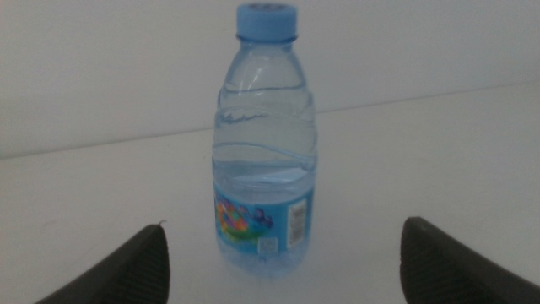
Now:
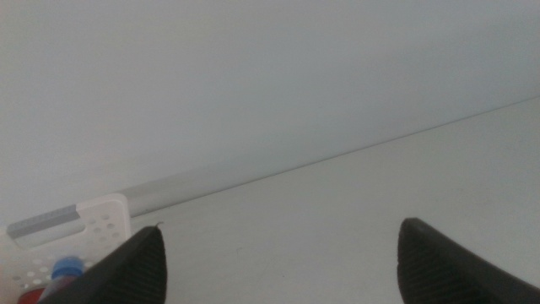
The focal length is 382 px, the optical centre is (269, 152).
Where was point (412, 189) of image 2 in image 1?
[354, 158]
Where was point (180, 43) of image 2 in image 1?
out of view
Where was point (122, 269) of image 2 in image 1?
on the gripper
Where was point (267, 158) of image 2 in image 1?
[144, 100]
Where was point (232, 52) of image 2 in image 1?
out of view
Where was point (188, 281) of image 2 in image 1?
out of view
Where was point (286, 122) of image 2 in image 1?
[175, 38]
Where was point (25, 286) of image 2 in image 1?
out of view
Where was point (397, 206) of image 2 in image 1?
[333, 174]
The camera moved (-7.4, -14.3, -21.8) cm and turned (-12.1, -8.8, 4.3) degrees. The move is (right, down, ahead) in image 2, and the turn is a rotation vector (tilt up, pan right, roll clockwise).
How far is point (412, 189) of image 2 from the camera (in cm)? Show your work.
In image 1: (354, 158)
Lens distortion: small
Corrected for the turn = (354, 158) rotated by (12.1, 8.8, -4.3) degrees = (418, 65)
Shift in y = 65 - 189 = -124 px
Pixels from centre = 65 - 152 = -87 px
Depth = (focal length * move down - pixels from centre * move ahead) / shift = (382 * (-14.3) - (-87) * (-21.8)) / (-124) = (-5462.6 - 1896.6) / (-124) = -7359.2 / (-124) = 59.3 cm
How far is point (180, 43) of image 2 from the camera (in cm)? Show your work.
In image 1: out of view, so can't triangulate
Depth by eye: about 45.4 cm
